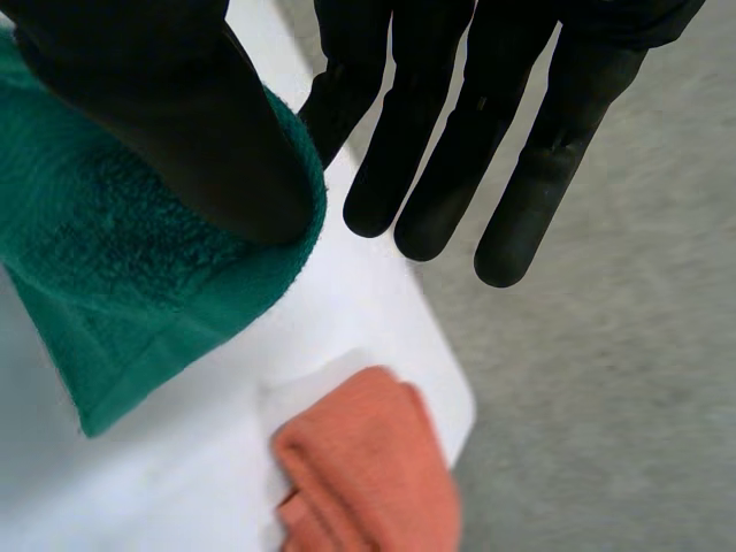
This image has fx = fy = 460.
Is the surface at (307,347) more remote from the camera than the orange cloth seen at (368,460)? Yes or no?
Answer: yes
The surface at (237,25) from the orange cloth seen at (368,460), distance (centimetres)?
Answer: That's roughly 56.4 centimetres.
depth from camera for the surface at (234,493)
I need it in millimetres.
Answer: Roughly 337 millimetres.
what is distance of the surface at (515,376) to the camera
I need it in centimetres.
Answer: I'd say 70.1 centimetres.
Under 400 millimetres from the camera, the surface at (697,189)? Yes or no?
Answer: no
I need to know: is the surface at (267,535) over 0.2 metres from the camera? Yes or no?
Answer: yes
